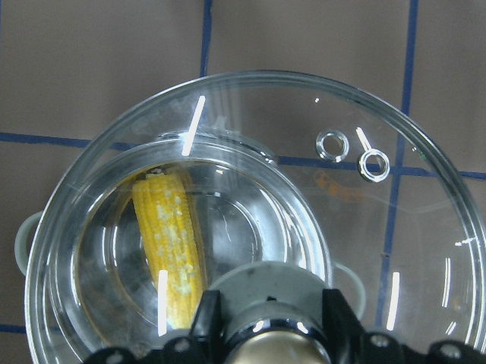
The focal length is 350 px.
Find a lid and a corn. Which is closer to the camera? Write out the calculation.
Lid: pixel (301, 171), depth ≈ 43.0 cm
Corn: pixel (161, 204), depth ≈ 30.3 cm
Depths: 30.3 < 43.0
Closer to the camera: corn
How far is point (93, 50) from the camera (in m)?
0.412
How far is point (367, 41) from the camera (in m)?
0.415
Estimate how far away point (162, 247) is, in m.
0.305
